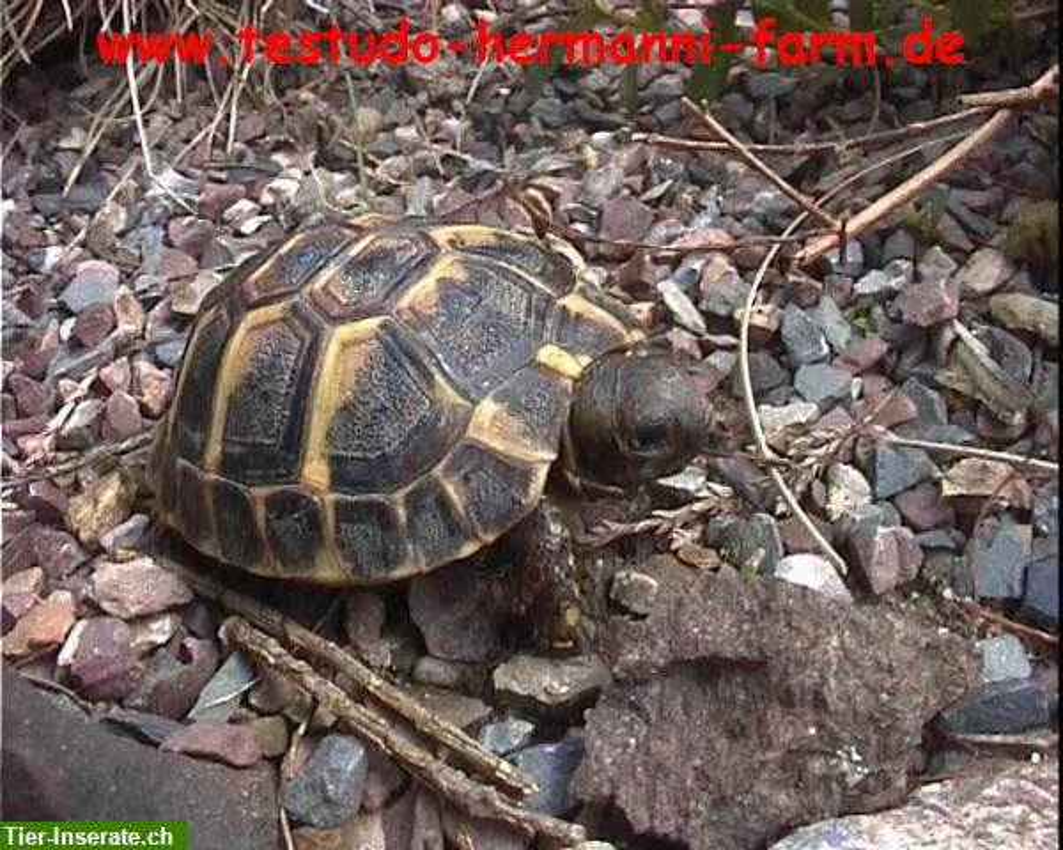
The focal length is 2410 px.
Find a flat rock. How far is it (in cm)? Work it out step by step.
Pixel: (550, 682)
Edges: (493, 684), (608, 682)
Size in pixels = √((608 - 493)² + (684 - 682)²) = 115 px
Real size ≈ 1.5 cm
Depth = focal length × real size / size in pixels = 2410 × 1.5 / 115 = 31.4 cm
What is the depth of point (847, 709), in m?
0.30
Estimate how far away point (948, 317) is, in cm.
36.5
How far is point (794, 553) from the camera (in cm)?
33.9
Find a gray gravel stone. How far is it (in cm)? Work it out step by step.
Pixel: (1000, 709)
Edges: (939, 718), (1051, 700)
Size in pixels = √((1051 - 939)² + (718 - 700)²) = 113 px
Real size ≈ 1.4 cm
Depth = focal length × real size / size in pixels = 2410 × 1.4 / 113 = 29.9 cm
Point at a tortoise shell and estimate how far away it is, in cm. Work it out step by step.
Pixel: (376, 397)
Edges: (160, 503), (599, 291)
Size in pixels = √((599 - 160)² + (503 - 291)²) = 488 px
Real size ≈ 6.7 cm
Depth = focal length × real size / size in pixels = 2410 × 6.7 / 488 = 33.1 cm
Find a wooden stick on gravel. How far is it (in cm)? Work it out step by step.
Pixel: (360, 679)
Edges: (155, 555), (534, 792)
Size in pixels = √((534 - 155)² + (792 - 555)²) = 447 px
Real size ≈ 5.9 cm
Depth = focal length × real size / size in pixels = 2410 × 5.9 / 447 = 31.8 cm
